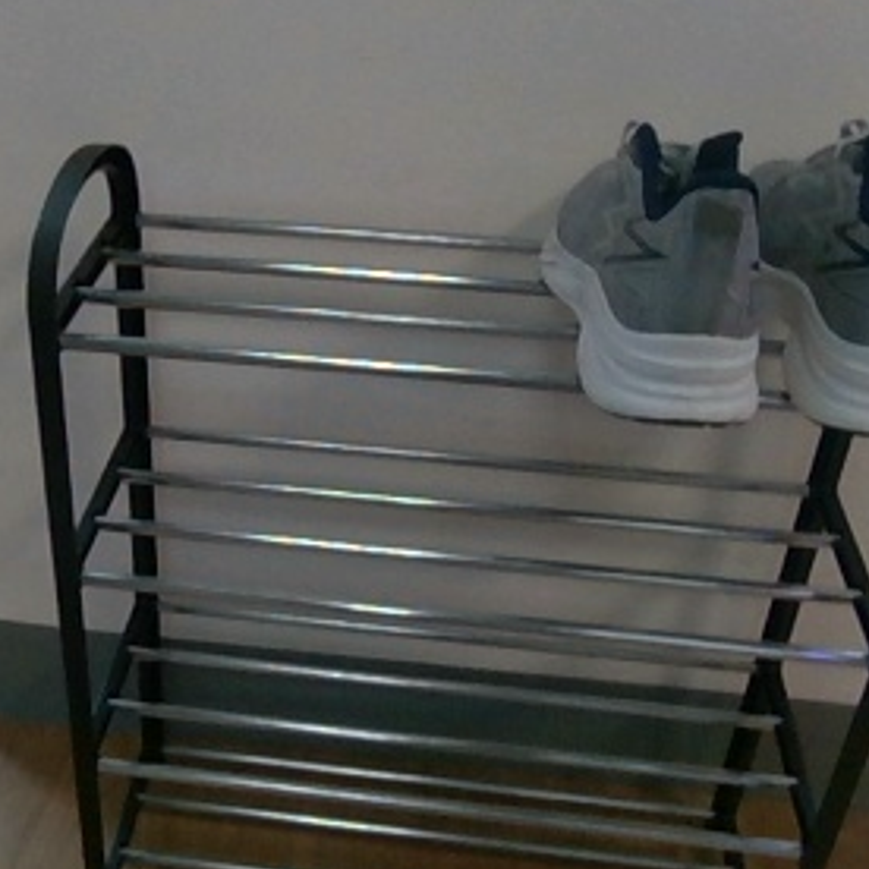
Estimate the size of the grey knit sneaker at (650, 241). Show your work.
Actual size ~ 14.1 cm
Endpoints: (650, 127), (650, 417)
Size in pixels = 417 - 127 = 290 px
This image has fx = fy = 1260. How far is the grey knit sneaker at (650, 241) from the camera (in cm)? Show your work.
Depth = focal length * actual size / size in pixels = 1260 * 14.1 / 290 = 61.3 cm
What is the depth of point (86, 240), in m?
0.77
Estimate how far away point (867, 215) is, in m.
0.55
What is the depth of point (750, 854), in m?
0.90
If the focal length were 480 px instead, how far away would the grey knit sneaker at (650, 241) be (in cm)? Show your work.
Depth = focal length * actual size / size in pixels = 480 * 14.1 / 290 = 23.3 cm
